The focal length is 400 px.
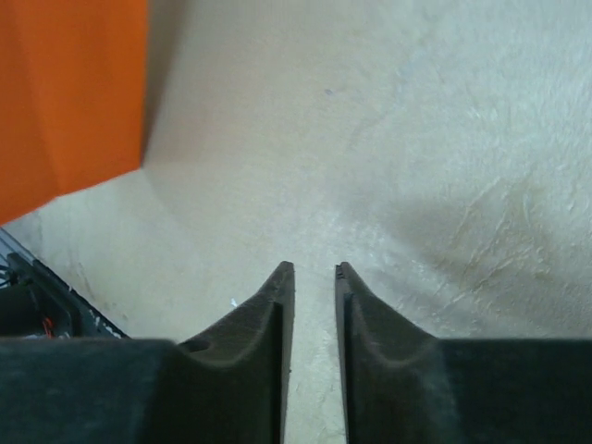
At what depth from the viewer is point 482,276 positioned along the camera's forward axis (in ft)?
0.467

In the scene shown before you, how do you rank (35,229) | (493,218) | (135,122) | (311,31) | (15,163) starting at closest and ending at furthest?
(493,218) < (311,31) < (15,163) < (135,122) < (35,229)

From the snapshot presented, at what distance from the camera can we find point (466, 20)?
0.428ft

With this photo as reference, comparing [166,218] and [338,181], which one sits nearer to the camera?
[338,181]

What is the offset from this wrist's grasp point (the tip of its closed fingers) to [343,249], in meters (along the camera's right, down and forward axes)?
(0.015, -0.005, 0.034)

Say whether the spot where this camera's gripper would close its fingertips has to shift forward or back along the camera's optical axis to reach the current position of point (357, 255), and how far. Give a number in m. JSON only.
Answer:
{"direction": "forward", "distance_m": 0.029}

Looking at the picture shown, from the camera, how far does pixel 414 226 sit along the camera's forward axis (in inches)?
6.19

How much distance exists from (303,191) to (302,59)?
5.9cm

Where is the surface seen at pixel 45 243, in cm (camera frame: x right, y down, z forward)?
(-28.2, 2.5, 46.5)

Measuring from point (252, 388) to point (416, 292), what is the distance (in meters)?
0.107

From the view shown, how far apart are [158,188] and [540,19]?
236 mm

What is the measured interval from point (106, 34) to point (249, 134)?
0.090m

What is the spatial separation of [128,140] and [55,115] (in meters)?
0.055

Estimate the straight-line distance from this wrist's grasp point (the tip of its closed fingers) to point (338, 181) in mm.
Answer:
47

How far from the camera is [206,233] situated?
0.253 metres

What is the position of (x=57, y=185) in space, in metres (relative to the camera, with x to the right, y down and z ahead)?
(-0.140, -0.021, 0.244)

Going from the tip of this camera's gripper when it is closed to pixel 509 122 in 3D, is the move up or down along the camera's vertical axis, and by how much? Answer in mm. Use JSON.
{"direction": "up", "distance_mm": 50}

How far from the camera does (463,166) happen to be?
14.0 cm

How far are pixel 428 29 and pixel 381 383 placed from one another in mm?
126

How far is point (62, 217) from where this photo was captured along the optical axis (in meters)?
0.414

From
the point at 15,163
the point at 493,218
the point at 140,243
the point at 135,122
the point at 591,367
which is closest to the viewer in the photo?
the point at 591,367

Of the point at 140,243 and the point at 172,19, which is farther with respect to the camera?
the point at 140,243

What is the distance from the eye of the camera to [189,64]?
9.16 inches

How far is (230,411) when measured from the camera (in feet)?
0.187

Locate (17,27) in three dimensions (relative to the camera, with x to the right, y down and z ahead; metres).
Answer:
(-0.120, -0.084, 0.180)

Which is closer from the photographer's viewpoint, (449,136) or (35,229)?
(449,136)

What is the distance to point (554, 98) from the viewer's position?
118 millimetres
